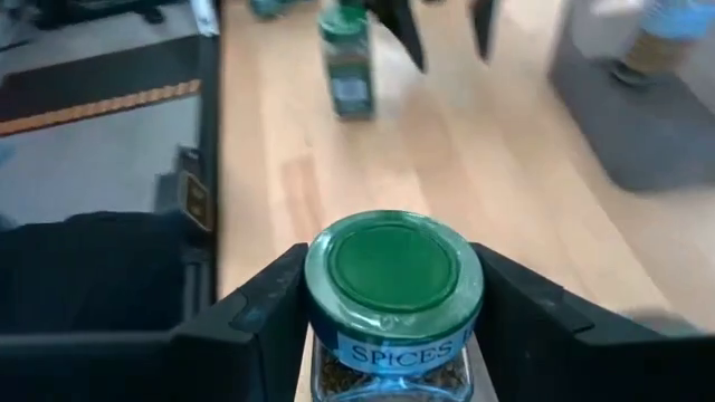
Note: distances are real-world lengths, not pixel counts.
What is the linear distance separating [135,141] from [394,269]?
0.43 meters

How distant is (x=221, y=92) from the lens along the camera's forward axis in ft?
1.48

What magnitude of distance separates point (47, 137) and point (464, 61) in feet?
1.70

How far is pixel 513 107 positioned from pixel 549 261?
17.5 centimetres

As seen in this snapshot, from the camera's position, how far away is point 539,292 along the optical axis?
0.07m

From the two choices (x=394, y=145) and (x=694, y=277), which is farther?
(x=394, y=145)

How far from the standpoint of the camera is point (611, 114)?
342 millimetres

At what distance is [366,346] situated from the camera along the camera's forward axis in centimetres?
7.7

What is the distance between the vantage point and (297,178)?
0.36 meters

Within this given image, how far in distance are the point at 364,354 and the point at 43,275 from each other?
391 mm

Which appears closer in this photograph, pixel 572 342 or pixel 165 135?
pixel 572 342

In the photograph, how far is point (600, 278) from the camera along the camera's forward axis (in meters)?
0.28

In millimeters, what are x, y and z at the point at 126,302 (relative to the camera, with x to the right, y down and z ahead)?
(-196, 86, 310)

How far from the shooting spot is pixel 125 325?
298mm

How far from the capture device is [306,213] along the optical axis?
0.34 m

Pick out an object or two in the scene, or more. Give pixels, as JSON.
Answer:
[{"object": "green-lidded round glass jar", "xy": [393, 302]}]

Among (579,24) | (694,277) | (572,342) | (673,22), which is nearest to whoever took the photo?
(572,342)

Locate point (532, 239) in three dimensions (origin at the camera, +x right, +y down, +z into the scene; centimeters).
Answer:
(14.5, 3.2, 30.0)
